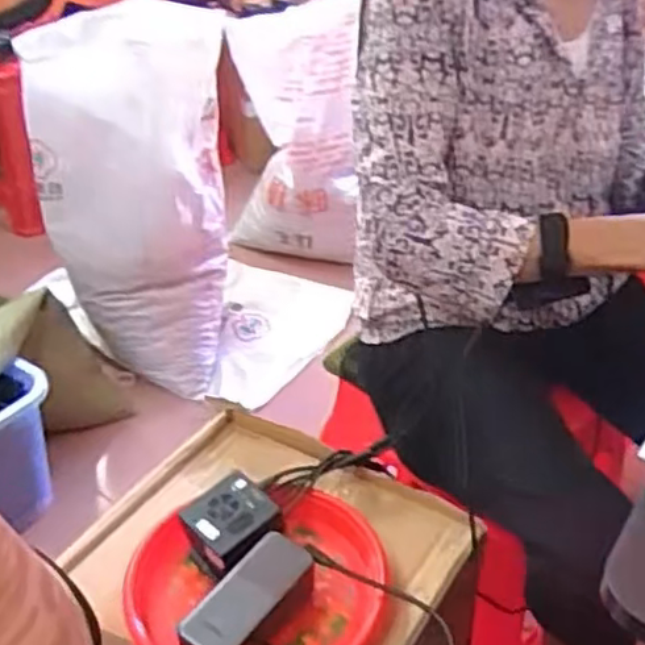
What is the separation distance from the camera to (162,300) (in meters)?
1.572

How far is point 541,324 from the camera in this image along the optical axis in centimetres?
89.4

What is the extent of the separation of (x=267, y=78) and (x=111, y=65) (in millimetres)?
561

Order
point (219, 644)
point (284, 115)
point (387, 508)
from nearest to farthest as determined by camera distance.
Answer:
point (219, 644) → point (387, 508) → point (284, 115)

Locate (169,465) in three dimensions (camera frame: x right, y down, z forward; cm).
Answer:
(-17.1, 15.9, 89.5)

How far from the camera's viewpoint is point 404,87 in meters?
0.733

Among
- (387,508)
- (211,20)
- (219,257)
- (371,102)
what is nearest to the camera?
(371,102)

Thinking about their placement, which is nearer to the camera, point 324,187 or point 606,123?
point 606,123

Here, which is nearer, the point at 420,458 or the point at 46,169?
the point at 420,458

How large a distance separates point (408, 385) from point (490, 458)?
0.126 metres

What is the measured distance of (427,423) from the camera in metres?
0.888

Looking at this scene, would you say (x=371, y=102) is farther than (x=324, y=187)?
No

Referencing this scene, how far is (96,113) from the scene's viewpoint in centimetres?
133.2

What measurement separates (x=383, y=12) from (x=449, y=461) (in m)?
0.452

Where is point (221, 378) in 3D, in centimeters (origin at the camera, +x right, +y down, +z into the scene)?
(-21.1, 11.7, 169.0)

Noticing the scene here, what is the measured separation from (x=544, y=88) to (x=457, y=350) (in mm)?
278

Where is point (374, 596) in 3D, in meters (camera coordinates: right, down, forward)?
(0.047, 0.251, 0.734)

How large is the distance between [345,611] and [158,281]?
0.931 m

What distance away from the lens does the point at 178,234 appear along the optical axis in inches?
58.26

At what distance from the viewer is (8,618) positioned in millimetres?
282

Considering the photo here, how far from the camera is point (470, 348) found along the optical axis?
868 millimetres

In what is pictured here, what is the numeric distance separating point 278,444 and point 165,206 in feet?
2.193

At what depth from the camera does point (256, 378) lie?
5.571 feet
